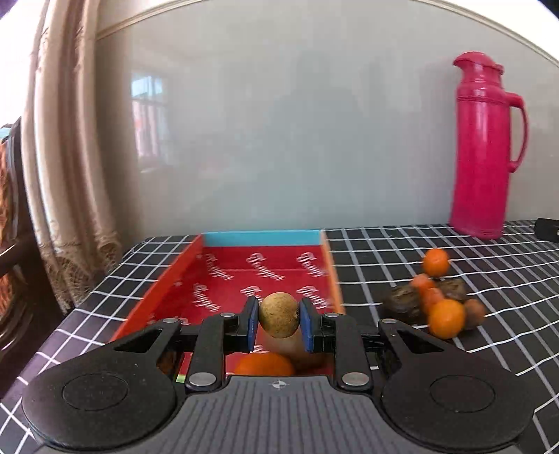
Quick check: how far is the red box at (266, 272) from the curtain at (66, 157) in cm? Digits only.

50.8

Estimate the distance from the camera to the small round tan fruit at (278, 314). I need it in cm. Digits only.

12.5

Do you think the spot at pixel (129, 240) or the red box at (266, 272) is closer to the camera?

red box at (266, 272)

